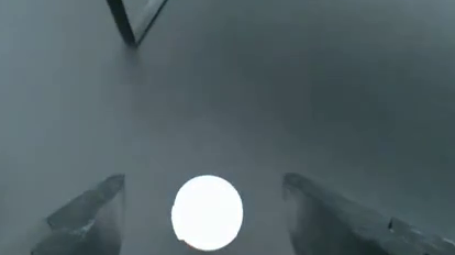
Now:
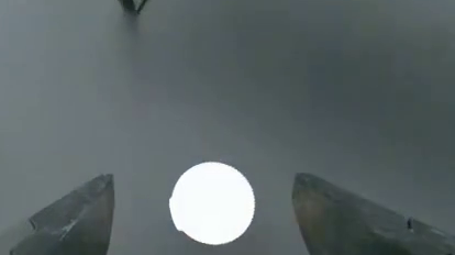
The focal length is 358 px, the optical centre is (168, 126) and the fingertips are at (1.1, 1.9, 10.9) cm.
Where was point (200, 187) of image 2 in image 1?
[196, 200]
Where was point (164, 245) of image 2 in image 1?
[166, 252]
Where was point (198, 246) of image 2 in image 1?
[196, 253]
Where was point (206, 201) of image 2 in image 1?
[202, 208]
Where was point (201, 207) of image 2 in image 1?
[198, 217]
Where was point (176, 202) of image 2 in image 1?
[177, 213]
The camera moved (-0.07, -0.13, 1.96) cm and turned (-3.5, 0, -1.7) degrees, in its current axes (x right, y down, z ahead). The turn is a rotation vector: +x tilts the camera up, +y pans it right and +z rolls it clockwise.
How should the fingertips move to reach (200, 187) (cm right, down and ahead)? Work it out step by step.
In image 1: (196, 200)
Lens distortion: small
Without the rotation = (196, 200) rotated by (3.5, 0, 1.7) degrees = (194, 178)
Parallax in y = 178 - 187 = -9 px, too small to triangulate
Depth ~ 11.6 cm
Right of the camera = (x - centre x) * depth / focal length = (200 - 168) * 11.6 / 358 = 1.0 cm
Down from the camera = (y - centre y) * depth / focal length = (187 - 126) * 11.6 / 358 = 2.0 cm
Offset = (right, down, depth) - fingertips = (1.0, 2.0, 11.6) - (1.1, 1.9, 10.9) = (-0.1, 0.1, 0.7) cm
Is that point where the fingertips would close? maybe
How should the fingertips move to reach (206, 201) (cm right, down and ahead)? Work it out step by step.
In image 1: (202, 208)
Lens distortion: small
Without the rotation = (202, 208) rotated by (3.5, 0, 1.7) degrees = (199, 186)
Parallax in y = 186 - 201 = -15 px
Pixels from centre = 186 - 126 = 60 px
Depth = (focal length * move down - pixels from centre * move ahead) / parallax = (358 * (-0.13) - 60 * 1.96) / (-15) = (-46.54 - 117.6) / (-15) = -164.14 / (-15) = 10.9 cm
Right of the camera = (x - centre x) * depth / focal length = (206 - 168) * 10.9 / 358 = 1.2 cm
Down from the camera = (y - centre y) * depth / focal length = (201 - 126) * 10.9 / 358 = 2.3 cm
Offset = (right, down, depth) - fingertips = (1.2, 2.3, 10.9) - (1.1, 1.9, 10.9) = (0.1, 0.4, 0.0) cm
Is that point where the fingertips would close? yes
